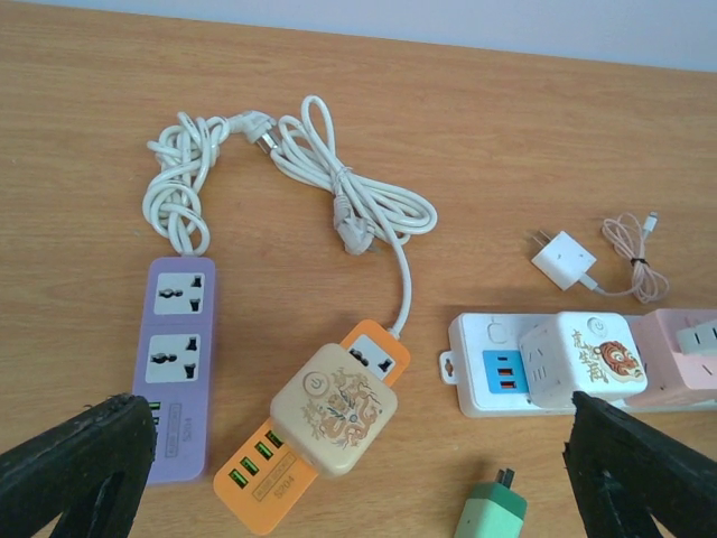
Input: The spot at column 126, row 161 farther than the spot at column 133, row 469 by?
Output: 32.1 centimeters
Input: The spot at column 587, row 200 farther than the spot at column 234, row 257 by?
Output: 10.7 centimeters
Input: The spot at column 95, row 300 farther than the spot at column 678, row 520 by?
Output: 28.0 centimeters
